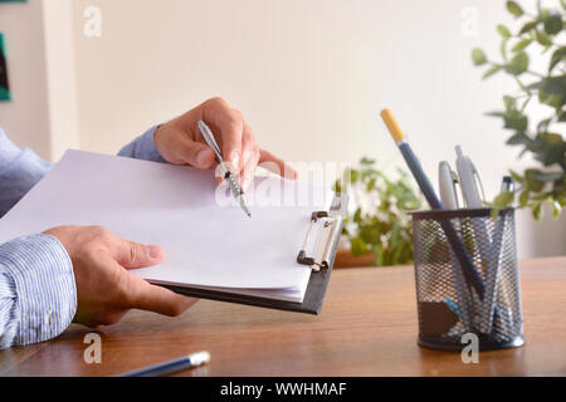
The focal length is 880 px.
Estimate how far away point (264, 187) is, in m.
0.874
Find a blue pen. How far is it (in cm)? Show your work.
Location: (434, 205)
Endpoints: (384, 109), (482, 298)
Span in the image = √((482 − 384)² + (298 − 109)²) = 213 px
Actual span ≈ 14.8 cm
Depth = focal length × actual span ÷ span in the image = 880 × 14.8 ÷ 213 = 61.1 cm
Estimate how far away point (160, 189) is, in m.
0.842
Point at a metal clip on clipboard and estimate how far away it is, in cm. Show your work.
Location: (321, 241)
Endpoints: (311, 268), (331, 212)
Span in the image = √((331 − 311)² + (268 − 212)²) = 59 px
Actual span ≈ 5.1 cm
Depth = focal length × actual span ÷ span in the image = 880 × 5.1 ÷ 59 = 76.1 cm
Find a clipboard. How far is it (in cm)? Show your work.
Location: (313, 261)
Endpoints: (193, 297), (341, 231)
Span in the image = √((341 − 193)² + (297 − 231)²) = 162 px
Actual span ≈ 14.0 cm
Depth = focal length × actual span ÷ span in the image = 880 × 14.0 ÷ 162 = 76.0 cm
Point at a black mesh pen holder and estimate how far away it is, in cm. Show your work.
Location: (455, 284)
Endpoints: (457, 210), (479, 349)
Span in the image = √((479 − 457)² + (349 − 210)²) = 141 px
Actual span ≈ 9.9 cm
Depth = focal length × actual span ÷ span in the image = 880 × 9.9 ÷ 141 = 61.8 cm
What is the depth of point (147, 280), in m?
0.717
